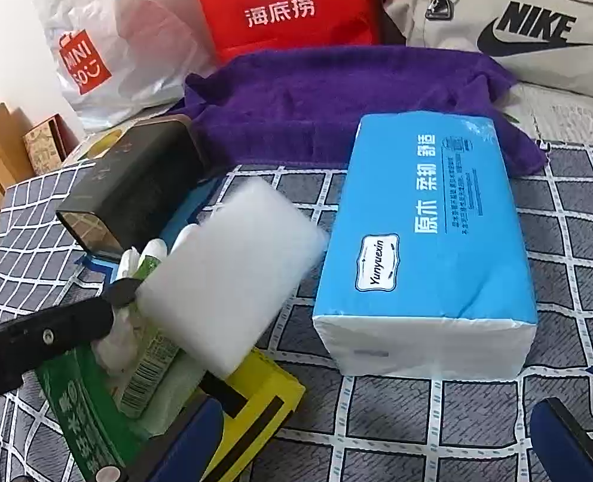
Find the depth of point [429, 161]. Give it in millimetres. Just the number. 176
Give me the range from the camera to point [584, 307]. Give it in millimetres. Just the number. 156
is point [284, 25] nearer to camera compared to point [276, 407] No.
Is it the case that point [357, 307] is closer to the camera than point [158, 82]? Yes.
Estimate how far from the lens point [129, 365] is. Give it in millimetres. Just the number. 150
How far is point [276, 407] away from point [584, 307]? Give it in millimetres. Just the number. 174
